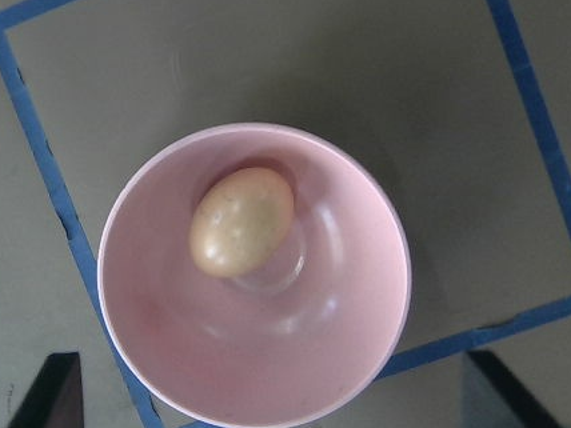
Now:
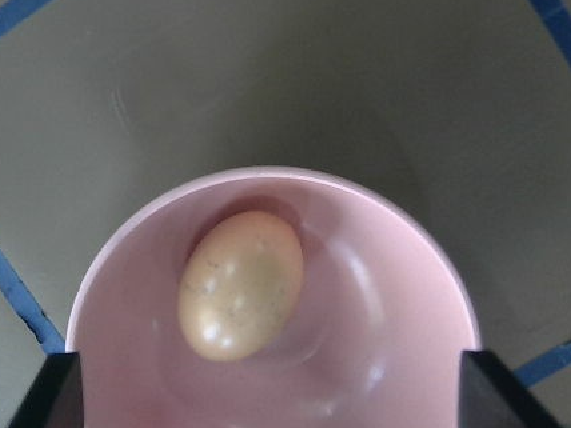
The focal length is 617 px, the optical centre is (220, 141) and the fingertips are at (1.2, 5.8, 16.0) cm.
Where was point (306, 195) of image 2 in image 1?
[306, 162]
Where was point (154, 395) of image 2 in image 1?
[154, 292]
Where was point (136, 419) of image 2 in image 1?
[139, 305]
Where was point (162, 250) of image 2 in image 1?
[187, 180]
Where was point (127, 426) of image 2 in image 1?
[131, 308]
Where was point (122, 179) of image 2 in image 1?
[163, 123]
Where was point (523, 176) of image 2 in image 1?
[473, 189]
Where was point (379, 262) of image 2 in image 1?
[350, 226]
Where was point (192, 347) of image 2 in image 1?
[194, 260]
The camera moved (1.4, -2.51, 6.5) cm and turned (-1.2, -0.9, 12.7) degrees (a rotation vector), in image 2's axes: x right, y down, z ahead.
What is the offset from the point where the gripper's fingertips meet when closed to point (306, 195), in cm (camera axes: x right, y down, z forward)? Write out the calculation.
Same point in image 1: (306, 162)
Lens distortion: small
Without the rotation = (306, 162) rotated by (1.2, 0.9, -12.7) degrees = (317, 129)
Shift in y = 129 - 195 = -66 px
Pixels from centre = 129 - 141 = -12 px
Depth = (focal length * move down - pixels from centre * move ahead) / shift = (617 * (-2.51) - (-12) * 6.5) / (-66) = (-1548.67 - (-78)) / (-66) = -1470.67 / (-66) = 22.3 cm
Right of the camera = (x - centre x) * depth / focal length = (306 - 220) * 22.3 / 617 = 3.1 cm
Down from the camera = (y - centre y) * depth / focal length = (195 - 141) * 22.3 / 617 = 2.0 cm
From the fingertips = (right, down, depth) - fingertips = (3.1, 2.0, 22.3) - (1.2, 5.8, 16.0) = (1.9, -3.8, 6.3) cm
Would closing now pinch that exact spot? no
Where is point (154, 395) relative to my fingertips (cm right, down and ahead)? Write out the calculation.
Same point in image 1: (154, 292)
Lens distortion: small
Without the rotation = (154, 292) rotated by (1.2, 0.9, -12.7) degrees = (197, 288)
Shift in y = 288 - 395 = -107 px
Pixels from centre = 288 - 141 = 147 px
Depth = (focal length * move down - pixels from centre * move ahead) / shift = (617 * (-2.51) - 147 * 6.5) / (-107) = (-1548.67 - 955.5) / (-107) = -2504.17 / (-107) = 23.4 cm
Right of the camera = (x - centre x) * depth / focal length = (154 - 220) * 23.4 / 617 = -2.5 cm
Down from the camera = (y - centre y) * depth / focal length = (395 - 141) * 23.4 / 617 = 9.6 cm
From the fingertips = (right, down, depth) - fingertips = (-2.5, 9.6, 23.4) - (1.2, 5.8, 16.0) = (-3.7, 3.8, 7.4) cm
Would closing now pinch that exact spot? no
